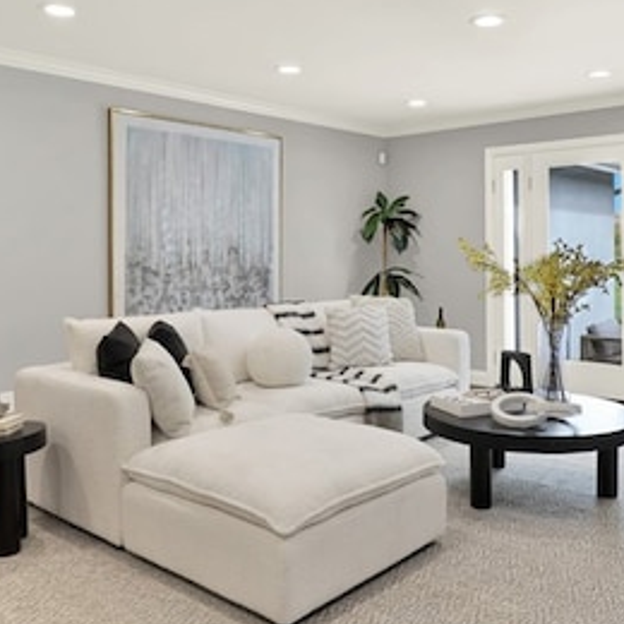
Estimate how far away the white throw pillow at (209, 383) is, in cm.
356.8
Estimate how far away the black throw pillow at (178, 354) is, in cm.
360.1
